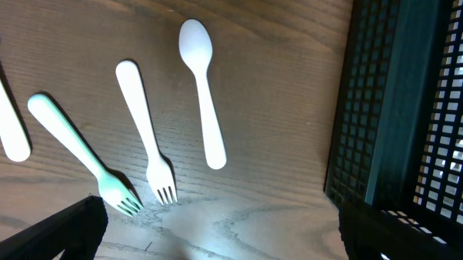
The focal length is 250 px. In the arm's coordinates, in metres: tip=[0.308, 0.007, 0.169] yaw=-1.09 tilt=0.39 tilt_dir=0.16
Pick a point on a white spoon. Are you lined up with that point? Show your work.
White spoon: at (195, 44)
Where the gripper would land: (196, 138)
Offset right in the image ≈ -0.002 m
Offset up in the image ≈ 0.099 m
Image right, in the arm's axes = (cos(yaw), sin(yaw)) = (cos(-1.09), sin(-1.09)) = (0.462, -0.887)
Image up, in the arm's axes = (-sin(yaw), cos(yaw)) = (0.887, 0.462)
Move = offset right · image right + offset up · image up = -0.002 · (0.462, -0.887) + 0.099 · (0.887, 0.462) = (0.087, 0.048) m
New position = tip + move = (0.308, 0.007) + (0.087, 0.048) = (0.395, 0.055) m
Length of the move = √(0.087² + 0.048²) = 0.099 m
Lined up (within 0.02 m)? 0.099 ≥ 0.02, so no
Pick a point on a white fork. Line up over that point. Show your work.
White fork: at (159, 174)
Where the gripper would land: (196, 138)
Offset right in the image ≈ -0.040 m
Offset up in the image ≈ -0.039 m
Image right, in the arm's axes = (cos(yaw), sin(yaw)) = (cos(-1.09), sin(-1.09)) = (0.462, -0.887)
Image up, in the arm's axes = (-sin(yaw), cos(yaw)) = (0.887, 0.462)
Move = offset right · image right + offset up · image up = -0.040 · (0.462, -0.887) + (-0.039) · (0.887, 0.462) = (-0.053, 0.017) m
New position = tip + move = (0.308, 0.007) + (-0.053, 0.017) = (0.255, 0.024) m
Length of the move = √((-0.053)² + 0.017²) = 0.056 m
Lined up before the move (within 0.02 m)? 0.056 ≥ 0.02, so no
